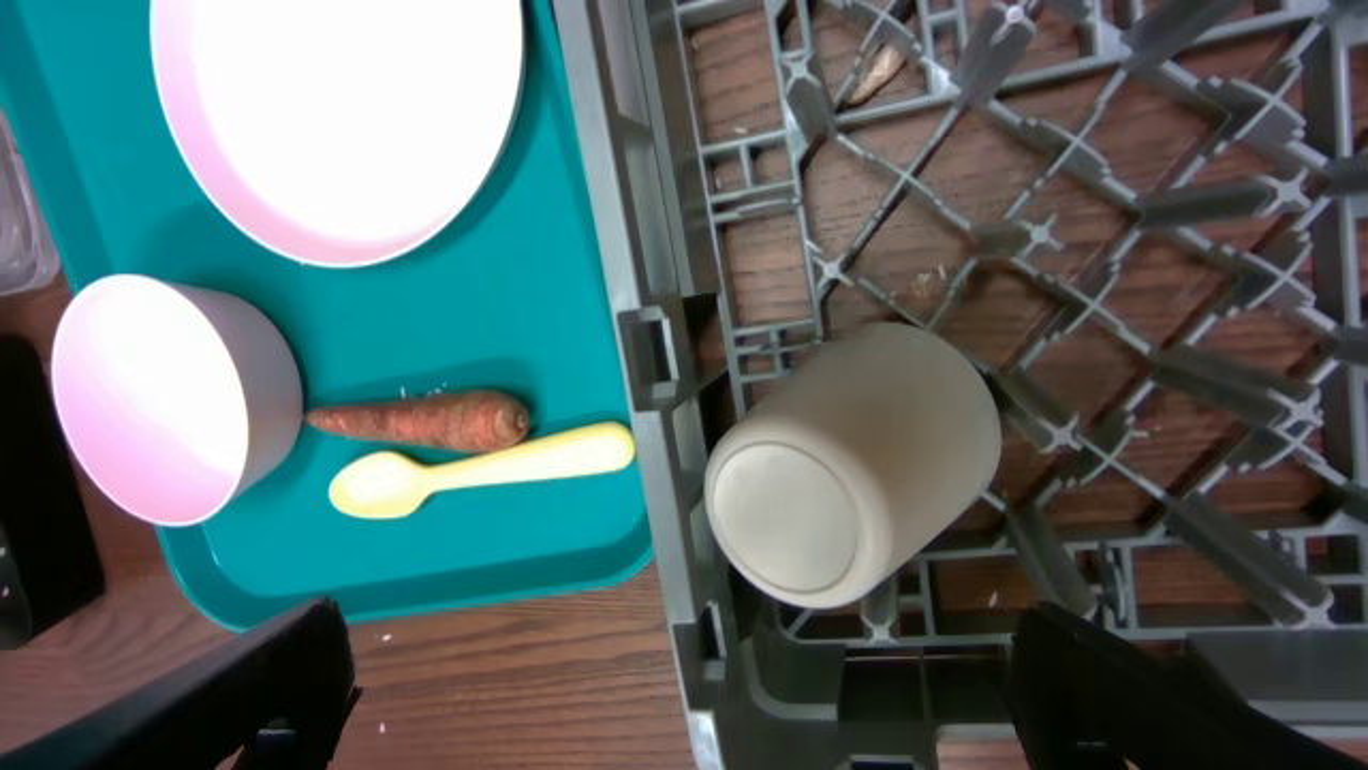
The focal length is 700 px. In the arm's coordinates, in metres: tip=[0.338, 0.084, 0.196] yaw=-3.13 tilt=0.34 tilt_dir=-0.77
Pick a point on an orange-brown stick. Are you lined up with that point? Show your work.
Orange-brown stick: at (477, 420)
Spot straight below the gripper: (763, 452)
Offset right in the picture: about -0.134 m
Offset up in the picture: about -0.021 m (as if seen from straight overhead; perspective puts the point's pixel above the landing spot)
Picture right, in the arm's axes = (cos(yaw), sin(yaw)) = (cos(-3.13), sin(-3.13)) = (-1.000, -0.012)
Picture up, in the arm's axes = (-sin(yaw), cos(yaw)) = (0.012, -1.000)
Move = offset right * picture right + offset up * picture up = -0.134 * (-1.000, -0.012) + (-0.021) * (0.012, -1.000) = (0.134, 0.023) m
Goal = tip + move = (0.338, 0.084) + (0.134, 0.023) = (0.472, 0.107) m
Distance to move = sqrt(0.134^2 + 0.023^2) = 0.136 m
Lined up (within 0.02 m)? 0.136 >= 0.02, so no
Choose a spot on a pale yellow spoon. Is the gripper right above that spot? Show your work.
Pale yellow spoon: at (381, 488)
Spot straight below the gripper: (763, 452)
Offset right in the picture: about -0.196 m
Offset up in the picture: about -0.063 m
Picture right, in the arm's axes = (cos(yaw), sin(yaw)) = (cos(-3.13), sin(-3.13)) = (-1.000, -0.012)
Picture up, in the arm's axes = (-sin(yaw), cos(yaw)) = (0.012, -1.000)
Move = offset right * picture right + offset up * picture up = -0.196 * (-1.000, -0.012) + (-0.063) * (0.012, -1.000) = (0.195, 0.065) m
Goal = tip + move = (0.338, 0.084) + (0.195, 0.065) = (0.533, 0.149) m
Distance to move = sqrt(0.195^2 + 0.065^2) = 0.206 m
Lined up (within 0.02 m)? 0.206 >= 0.02, so no
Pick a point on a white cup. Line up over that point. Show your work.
White cup: at (851, 463)
Spot straight below the gripper: (763, 452)
Offset right in the picture: about 0.023 m
Offset up in the picture: about 0.000 m
Picture right, in the arm's axes = (cos(yaw), sin(yaw)) = (cos(-3.13), sin(-3.13)) = (-1.000, -0.012)
Picture up, in the arm's axes = (-sin(yaw), cos(yaw)) = (0.012, -1.000)
Move = offset right * picture right + offset up * picture up = 0.023 * (-1.000, -0.012) + 0.000 * (0.012, -1.000) = (-0.023, 0.000) m
Goal = tip + move = (0.338, 0.084) + (-0.023, 0.000) = (0.315, 0.084) m
Distance to move = sqrt((-0.023)^2 + 0.000^2) = 0.023 m
Lined up before the move (within 0.02 m)? 0.023 >= 0.02, so no
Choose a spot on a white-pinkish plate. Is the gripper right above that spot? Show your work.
White-pinkish plate: at (338, 103)
Spot straight below the gripper: (763, 452)
Offset right in the picture: about -0.212 m
Offset up in the picture: about 0.116 m
Picture right, in the arm's axes = (cos(yaw), sin(yaw)) = (cos(-3.13), sin(-3.13)) = (-1.000, -0.012)
Picture up, in the arm's axes = (-sin(yaw), cos(yaw)) = (0.012, -1.000)
Move = offset right * picture right + offset up * picture up = -0.212 * (-1.000, -0.012) + 0.116 * (0.012, -1.000) = (0.213, -0.113) m
Goal = tip + move = (0.338, 0.084) + (0.213, -0.113) = (0.551, -0.029) m
Distance to move = sqrt(0.213^2 + (-0.113)^2) = 0.241 m
Lined up (within 0.02 m)? 0.241 >= 0.02, so no
